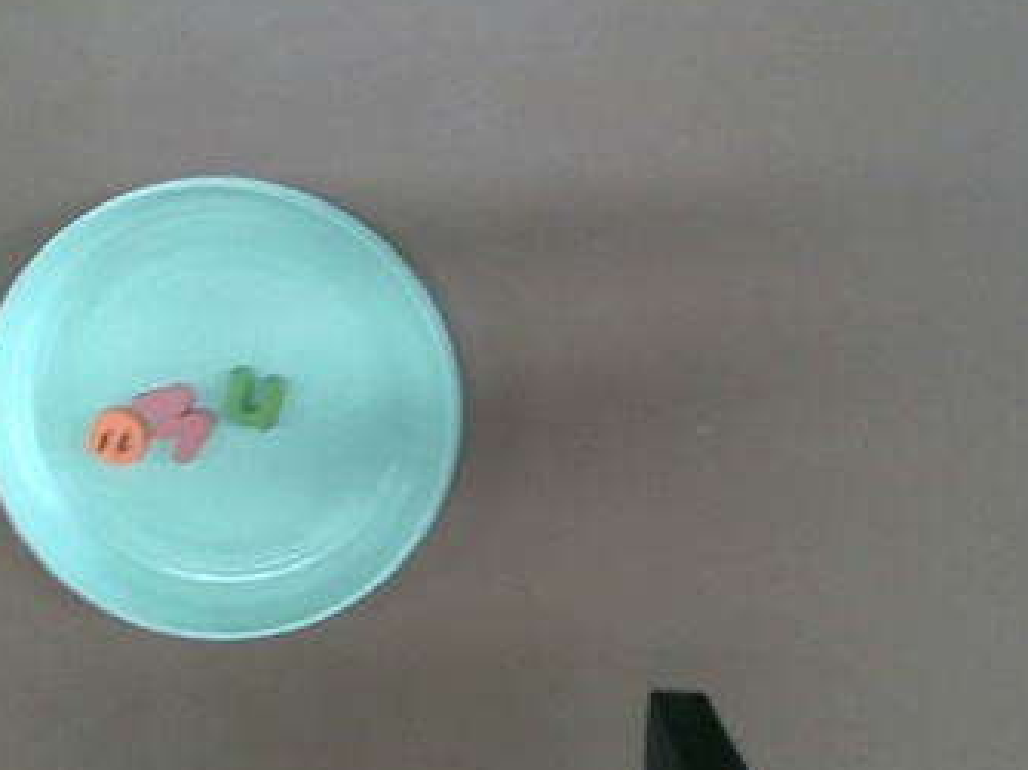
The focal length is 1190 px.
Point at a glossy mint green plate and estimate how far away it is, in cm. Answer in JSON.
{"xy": [216, 412], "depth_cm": 51.3}
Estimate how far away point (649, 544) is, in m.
0.526
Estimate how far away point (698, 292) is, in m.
0.508
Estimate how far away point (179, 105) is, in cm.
49.7
